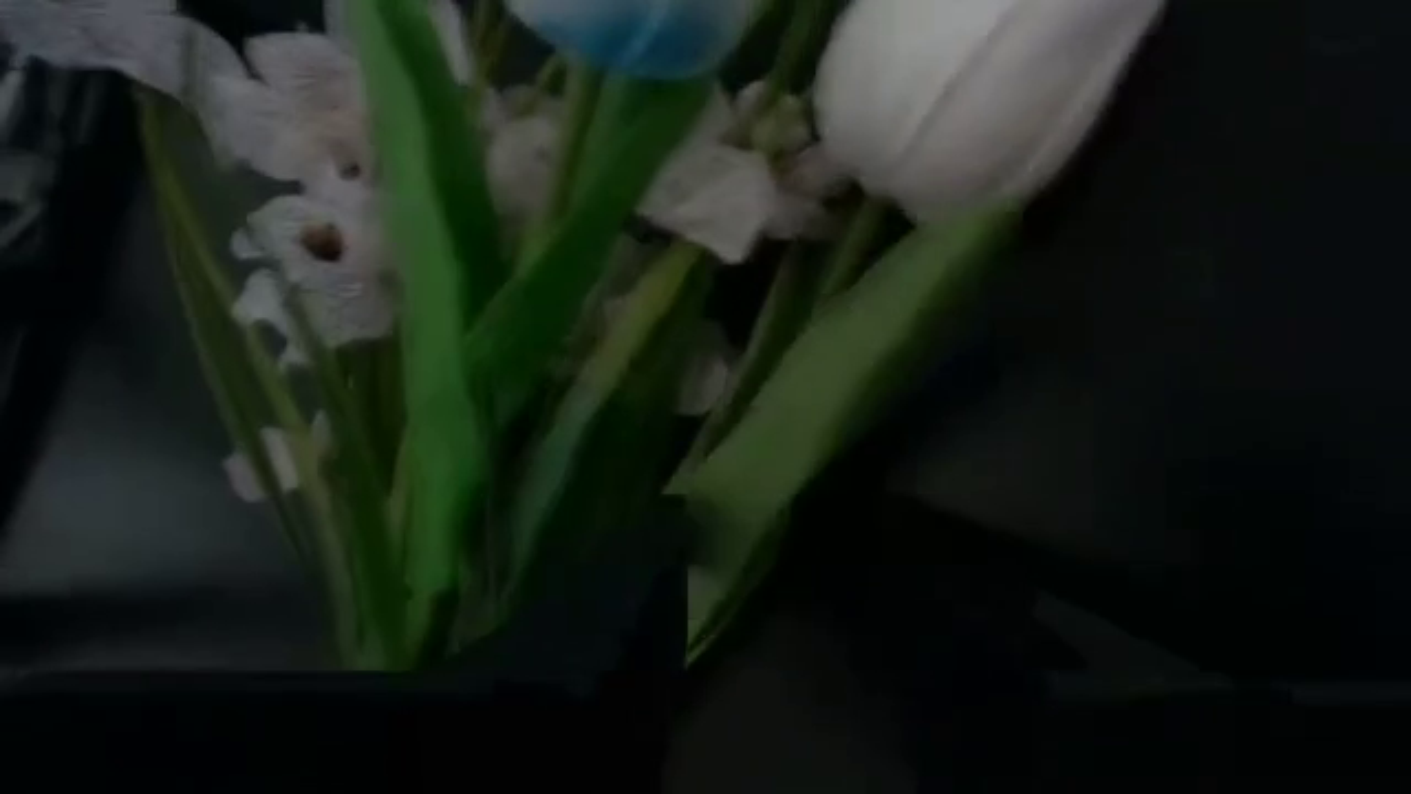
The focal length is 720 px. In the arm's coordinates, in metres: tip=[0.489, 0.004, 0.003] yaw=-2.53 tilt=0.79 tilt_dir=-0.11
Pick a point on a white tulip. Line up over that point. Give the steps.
White tulip: pixel (966, 84)
Spot straight below the gripper: (780, 521)
Error right in the image ≈ 0.038 m
Error up in the image ≈ 0.047 m
Image right, in the arm's axes = (cos(yaw), sin(yaw)) = (cos(-2.53), sin(-2.53)) = (-0.819, -0.574)
Image up, in the arm's axes = (-sin(yaw), cos(yaw)) = (0.574, -0.819)
Move = error right × image right + error up × image up = 0.038 × (-0.819, -0.574) + 0.047 × (0.574, -0.819) = (-0.004, -0.060) m
New position = tip + move = (0.489, 0.004) + (-0.004, -0.060) = (0.485, -0.056) m
Length of the move = √((-0.004)² + (-0.060)²) = 0.060 m
Lined up already (within 0.02 m)? 0.060 ≥ 0.02, so no
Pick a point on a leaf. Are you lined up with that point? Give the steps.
Leaf: pixel (860, 351)
Spot straight below the gripper: (780, 521)
Error right in the image ≈ 0.021 m
Error up in the image ≈ 0.021 m
Image right, in the arm's axes = (cos(yaw), sin(yaw)) = (cos(-2.53), sin(-2.53)) = (-0.819, -0.574)
Image up, in the arm's axes = (-sin(yaw), cos(yaw)) = (0.574, -0.819)
Move = error right × image right + error up × image up = 0.021 × (-0.819, -0.574) + 0.021 × (0.574, -0.819) = (-0.005, -0.029) m
New position = tip + move = (0.489, 0.004) + (-0.005, -0.029) = (0.484, -0.025) m
Length of the move = √((-0.005)² + (-0.029)²) = 0.029 m
Lined up (within 0.02 m)? 0.029 ≥ 0.02, so no
